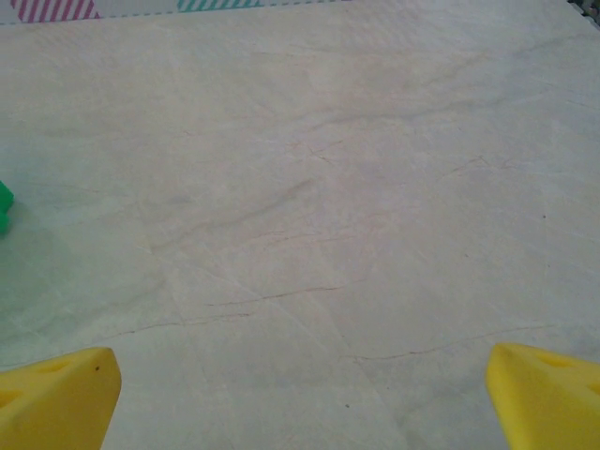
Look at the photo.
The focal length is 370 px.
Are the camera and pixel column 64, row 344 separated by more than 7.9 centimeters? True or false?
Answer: True.
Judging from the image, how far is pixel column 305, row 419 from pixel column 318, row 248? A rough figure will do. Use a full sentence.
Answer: The segment joining pixel column 305, row 419 and pixel column 318, row 248 has a length of 8 centimeters.
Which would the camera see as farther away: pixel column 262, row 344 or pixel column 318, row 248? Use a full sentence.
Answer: Out of pixel column 262, row 344 and pixel column 318, row 248, the one further from the camera is pixel column 318, row 248.
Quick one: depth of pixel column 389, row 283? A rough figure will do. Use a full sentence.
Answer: In camera coordinates, pixel column 389, row 283 has a depth of 17 centimeters.
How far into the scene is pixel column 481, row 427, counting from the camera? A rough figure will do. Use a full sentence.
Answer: Pixel column 481, row 427 is at a depth of 13 centimeters.
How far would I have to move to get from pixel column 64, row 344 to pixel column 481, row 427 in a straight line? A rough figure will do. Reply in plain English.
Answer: Straight-line distance, pixel column 64, row 344 to pixel column 481, row 427: 17 centimeters.
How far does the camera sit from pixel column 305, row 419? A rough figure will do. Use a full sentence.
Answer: Pixel column 305, row 419 is at a depth of 14 centimeters.
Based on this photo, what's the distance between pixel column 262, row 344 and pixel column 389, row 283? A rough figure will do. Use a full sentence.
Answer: Measured in 3D, the distance from pixel column 262, row 344 to pixel column 389, row 283 is 6 centimeters.
